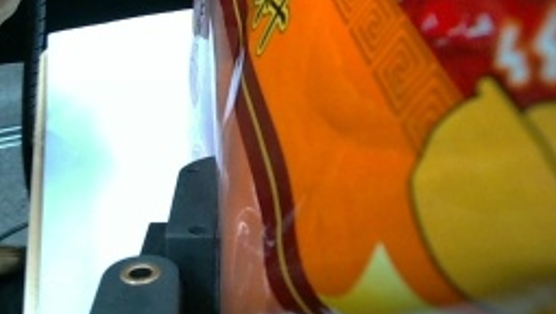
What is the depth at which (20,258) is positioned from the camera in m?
0.39

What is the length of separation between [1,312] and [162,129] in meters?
0.20

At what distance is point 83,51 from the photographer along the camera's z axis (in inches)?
18.29

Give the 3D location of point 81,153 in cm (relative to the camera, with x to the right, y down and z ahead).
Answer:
(-15.8, -0.3, 36.7)

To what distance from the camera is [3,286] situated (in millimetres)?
376

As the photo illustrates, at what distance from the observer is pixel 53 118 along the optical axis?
1.295 ft

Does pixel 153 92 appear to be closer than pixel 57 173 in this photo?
No

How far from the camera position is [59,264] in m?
0.30

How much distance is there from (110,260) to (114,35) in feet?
0.90

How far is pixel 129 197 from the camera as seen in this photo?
338 mm

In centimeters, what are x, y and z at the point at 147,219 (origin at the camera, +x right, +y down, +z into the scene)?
(-9.2, 4.4, 32.6)

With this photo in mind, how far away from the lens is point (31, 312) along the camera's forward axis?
0.28 metres

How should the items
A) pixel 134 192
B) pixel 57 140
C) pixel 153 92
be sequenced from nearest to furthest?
1. pixel 134 192
2. pixel 57 140
3. pixel 153 92

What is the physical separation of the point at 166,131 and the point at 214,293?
31.5 centimetres

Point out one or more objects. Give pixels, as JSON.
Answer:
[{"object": "bag", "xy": [448, 118]}]

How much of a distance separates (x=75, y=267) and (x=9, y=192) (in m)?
1.05

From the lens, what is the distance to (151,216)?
32.7 centimetres
